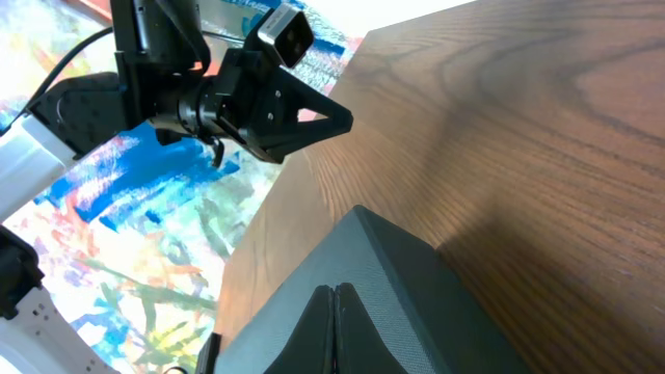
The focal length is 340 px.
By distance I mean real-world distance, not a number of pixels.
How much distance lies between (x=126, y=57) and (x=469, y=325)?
0.34m

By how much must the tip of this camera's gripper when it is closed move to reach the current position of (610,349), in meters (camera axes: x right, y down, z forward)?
(0.127, 0.039, 0.056)

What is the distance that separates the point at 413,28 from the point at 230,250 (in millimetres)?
1079

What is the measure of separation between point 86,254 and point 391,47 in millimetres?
1328

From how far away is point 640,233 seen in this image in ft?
0.53

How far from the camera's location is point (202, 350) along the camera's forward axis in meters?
0.71

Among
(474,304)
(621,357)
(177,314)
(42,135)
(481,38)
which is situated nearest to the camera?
(621,357)

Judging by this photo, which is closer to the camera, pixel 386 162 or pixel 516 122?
pixel 516 122

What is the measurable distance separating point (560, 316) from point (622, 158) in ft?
0.31

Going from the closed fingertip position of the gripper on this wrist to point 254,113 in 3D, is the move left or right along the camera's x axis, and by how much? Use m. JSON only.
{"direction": "left", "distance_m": 0.062}

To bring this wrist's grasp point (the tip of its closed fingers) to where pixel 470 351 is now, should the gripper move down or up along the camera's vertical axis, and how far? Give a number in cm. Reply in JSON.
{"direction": "down", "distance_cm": 3.8}

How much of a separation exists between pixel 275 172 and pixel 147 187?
0.47 meters

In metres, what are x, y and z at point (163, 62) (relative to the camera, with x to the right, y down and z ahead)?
(-0.147, -0.109, 0.297)

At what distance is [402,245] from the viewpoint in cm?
22.3

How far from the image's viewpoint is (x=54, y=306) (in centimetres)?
44.2

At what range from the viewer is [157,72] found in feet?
1.03

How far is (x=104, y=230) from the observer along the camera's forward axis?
4.096 feet

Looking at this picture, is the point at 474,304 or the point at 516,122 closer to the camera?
the point at 474,304

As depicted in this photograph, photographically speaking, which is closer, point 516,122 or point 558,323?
point 558,323

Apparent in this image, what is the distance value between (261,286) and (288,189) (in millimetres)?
253

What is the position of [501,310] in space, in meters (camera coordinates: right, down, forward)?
(0.105, 0.076, 0.204)

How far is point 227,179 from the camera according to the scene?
1.25m

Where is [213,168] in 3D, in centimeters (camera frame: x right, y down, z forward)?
(-42.1, -6.0, 122.6)

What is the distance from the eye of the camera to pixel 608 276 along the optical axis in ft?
0.54

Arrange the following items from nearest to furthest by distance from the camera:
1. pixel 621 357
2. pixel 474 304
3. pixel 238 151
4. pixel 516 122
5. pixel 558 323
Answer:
pixel 621 357, pixel 558 323, pixel 474 304, pixel 516 122, pixel 238 151

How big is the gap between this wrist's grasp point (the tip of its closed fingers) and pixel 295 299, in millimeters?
158

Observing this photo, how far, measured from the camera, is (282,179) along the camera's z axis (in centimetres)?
93.5
